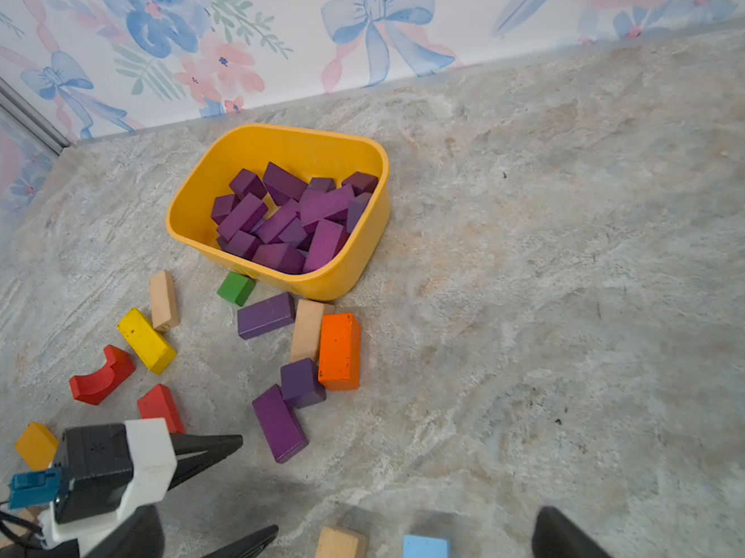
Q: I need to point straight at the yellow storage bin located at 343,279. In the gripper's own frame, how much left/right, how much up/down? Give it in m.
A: Left by 0.016 metres and down by 0.053 metres.
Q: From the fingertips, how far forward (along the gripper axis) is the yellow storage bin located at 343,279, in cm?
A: Approximately 28.6 centimetres.
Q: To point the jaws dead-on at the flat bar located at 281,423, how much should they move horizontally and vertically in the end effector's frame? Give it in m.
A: Left by 0.073 metres and down by 0.161 metres.
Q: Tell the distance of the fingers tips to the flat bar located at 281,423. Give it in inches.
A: Approximately 10.9 inches.
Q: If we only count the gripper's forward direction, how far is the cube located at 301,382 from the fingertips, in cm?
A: Approximately 22.5 centimetres.
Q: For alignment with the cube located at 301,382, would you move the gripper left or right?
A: Left.
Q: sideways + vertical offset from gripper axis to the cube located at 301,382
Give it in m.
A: Left by 0.053 metres and down by 0.124 metres.
